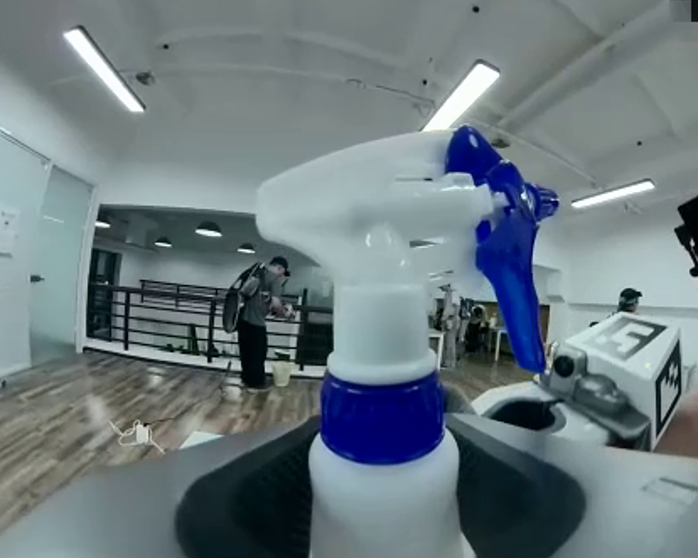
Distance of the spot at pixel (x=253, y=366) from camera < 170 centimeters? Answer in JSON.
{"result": false}

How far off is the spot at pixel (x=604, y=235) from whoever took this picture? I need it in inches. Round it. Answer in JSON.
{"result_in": 123}

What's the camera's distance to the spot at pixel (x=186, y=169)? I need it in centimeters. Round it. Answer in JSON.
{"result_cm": 319}

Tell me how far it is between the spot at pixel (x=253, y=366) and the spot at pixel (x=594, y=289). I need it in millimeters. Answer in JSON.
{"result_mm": 5510}

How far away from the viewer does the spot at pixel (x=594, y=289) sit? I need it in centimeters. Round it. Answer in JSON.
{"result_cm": 329}

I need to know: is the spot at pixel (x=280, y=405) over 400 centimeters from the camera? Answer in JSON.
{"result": false}

